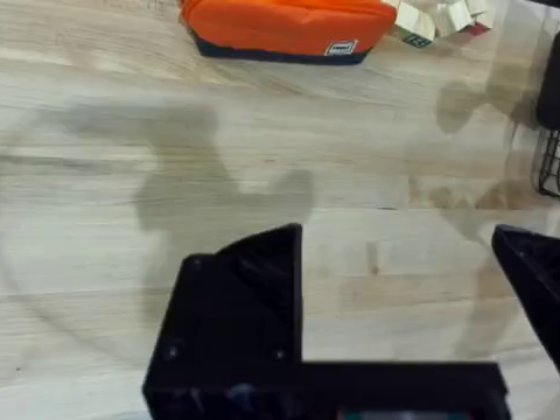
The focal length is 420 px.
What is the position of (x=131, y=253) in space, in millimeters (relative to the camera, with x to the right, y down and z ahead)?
(-160, 47, 468)

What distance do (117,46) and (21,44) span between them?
86 mm

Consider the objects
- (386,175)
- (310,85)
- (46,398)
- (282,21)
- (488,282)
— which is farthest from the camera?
(488,282)

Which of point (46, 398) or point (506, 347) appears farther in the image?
point (506, 347)

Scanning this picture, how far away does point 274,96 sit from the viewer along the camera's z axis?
511mm

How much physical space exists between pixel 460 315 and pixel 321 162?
0.319 m

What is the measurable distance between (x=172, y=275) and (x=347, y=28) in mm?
330

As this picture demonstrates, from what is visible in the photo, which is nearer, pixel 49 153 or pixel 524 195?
pixel 49 153

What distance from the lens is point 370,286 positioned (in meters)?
0.568

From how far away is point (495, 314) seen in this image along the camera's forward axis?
643mm

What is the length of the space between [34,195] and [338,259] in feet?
1.147

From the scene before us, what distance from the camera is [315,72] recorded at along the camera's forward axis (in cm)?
52.5

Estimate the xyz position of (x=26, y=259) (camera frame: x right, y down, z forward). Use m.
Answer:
(-0.253, 0.050, 0.438)

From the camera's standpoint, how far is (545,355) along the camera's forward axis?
0.683 m

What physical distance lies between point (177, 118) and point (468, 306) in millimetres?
489

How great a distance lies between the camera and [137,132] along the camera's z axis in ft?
1.523

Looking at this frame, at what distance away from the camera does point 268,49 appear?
0.467m

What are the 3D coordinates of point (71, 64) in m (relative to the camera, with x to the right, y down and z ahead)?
(-0.210, -0.147, 0.443)

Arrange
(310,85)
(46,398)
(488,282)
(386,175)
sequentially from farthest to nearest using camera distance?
(488,282) > (386,175) > (310,85) > (46,398)

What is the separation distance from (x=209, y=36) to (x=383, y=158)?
0.265m

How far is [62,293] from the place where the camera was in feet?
1.474

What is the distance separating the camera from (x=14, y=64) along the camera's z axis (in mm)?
427

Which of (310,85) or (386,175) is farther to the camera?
(386,175)
